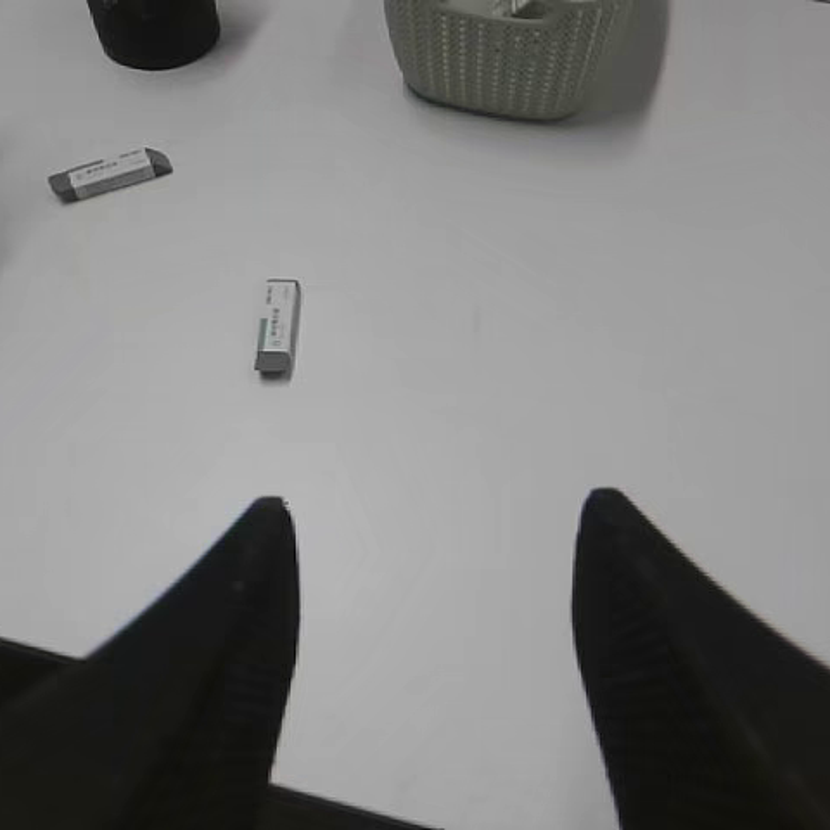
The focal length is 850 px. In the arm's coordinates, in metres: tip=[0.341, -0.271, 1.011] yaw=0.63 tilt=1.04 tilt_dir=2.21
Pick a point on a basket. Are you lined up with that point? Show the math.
Basket: at (502, 52)
Spot straight below the gripper: (437, 814)
Offset right in the picture ≈ 0.040 m
Offset up in the picture ≈ 0.374 m
Picture right, in the arm's axes = (cos(yaw), sin(yaw)) = (cos(0.63), sin(0.63)) = (0.808, 0.589)
Picture up, in the arm's axes = (-sin(yaw), cos(yaw)) = (-0.589, 0.808)
Move = offset right * picture right + offset up * picture up = 0.040 * (0.808, 0.589) + 0.374 * (-0.589, 0.808) = (-0.188, 0.326) m
Goal = tip + move = (0.341, -0.271) + (-0.188, 0.326) = (0.153, 0.055) m
Length of the move = sqrt((-0.188)^2 + 0.326^2) = 0.376 m
Lined up (within 0.02 m)? 0.376 >= 0.02, so no
